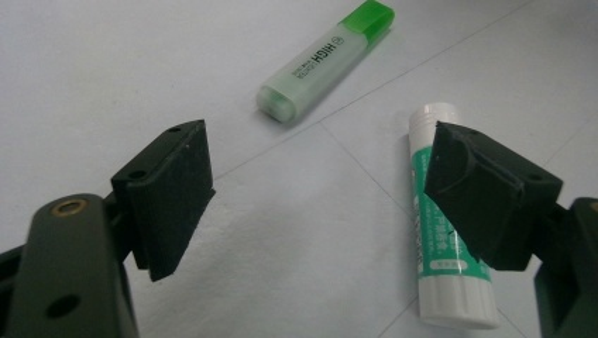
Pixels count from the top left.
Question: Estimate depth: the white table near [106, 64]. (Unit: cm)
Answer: 17.1 cm.

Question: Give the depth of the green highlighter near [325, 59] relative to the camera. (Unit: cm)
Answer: 17.1 cm.

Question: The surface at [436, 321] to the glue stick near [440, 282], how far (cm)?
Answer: 1.5 cm.

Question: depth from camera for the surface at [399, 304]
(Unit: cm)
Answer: 12.2 cm.

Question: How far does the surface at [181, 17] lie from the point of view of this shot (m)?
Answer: 0.198 m.

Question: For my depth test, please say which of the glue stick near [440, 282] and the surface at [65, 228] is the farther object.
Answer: The glue stick near [440, 282].

